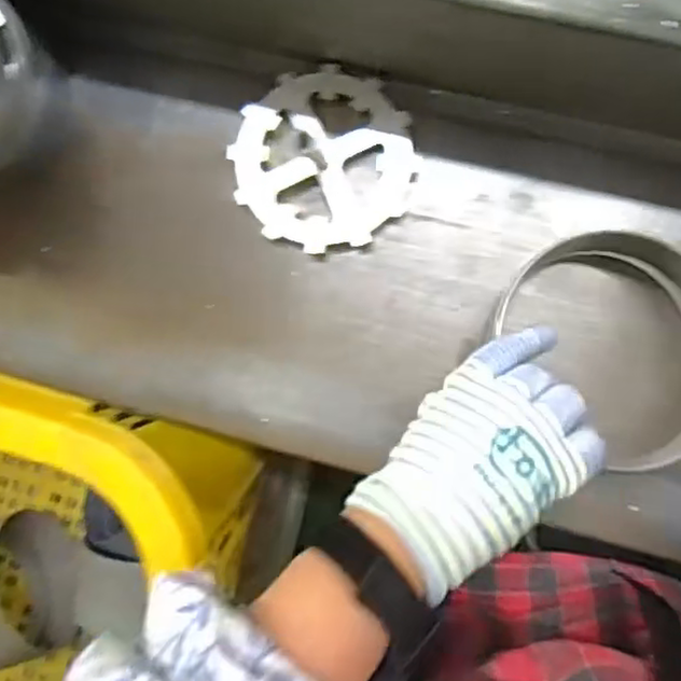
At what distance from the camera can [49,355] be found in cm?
57.7

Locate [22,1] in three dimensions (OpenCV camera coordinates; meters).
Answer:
(-0.199, -0.213, 0.444)

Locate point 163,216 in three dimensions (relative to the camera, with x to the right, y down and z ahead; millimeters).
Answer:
(-131, -94, 542)

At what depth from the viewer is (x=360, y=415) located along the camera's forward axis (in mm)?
520

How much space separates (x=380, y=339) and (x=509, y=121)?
0.175 metres

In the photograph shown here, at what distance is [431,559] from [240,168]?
28.0cm

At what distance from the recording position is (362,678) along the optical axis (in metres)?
0.341

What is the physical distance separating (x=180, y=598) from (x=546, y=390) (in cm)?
20.0

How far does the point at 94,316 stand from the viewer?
57.1 cm

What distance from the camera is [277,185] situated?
48.9 centimetres

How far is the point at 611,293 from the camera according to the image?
19.13 inches

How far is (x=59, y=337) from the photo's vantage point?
57.6cm

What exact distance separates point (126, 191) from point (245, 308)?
5.15 inches

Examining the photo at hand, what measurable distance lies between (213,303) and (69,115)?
183mm

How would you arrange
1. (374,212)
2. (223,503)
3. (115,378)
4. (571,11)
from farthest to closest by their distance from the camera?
1. (223,503)
2. (115,378)
3. (374,212)
4. (571,11)

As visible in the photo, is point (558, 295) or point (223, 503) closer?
point (558, 295)

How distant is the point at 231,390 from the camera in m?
0.532

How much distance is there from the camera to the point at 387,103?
1.553 ft

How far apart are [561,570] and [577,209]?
31.6 cm

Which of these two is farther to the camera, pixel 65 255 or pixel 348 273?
pixel 65 255

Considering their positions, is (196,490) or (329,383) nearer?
(329,383)

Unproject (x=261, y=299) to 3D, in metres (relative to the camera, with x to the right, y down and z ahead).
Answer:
(-0.055, -0.032, 0.519)

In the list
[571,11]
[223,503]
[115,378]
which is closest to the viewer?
[571,11]
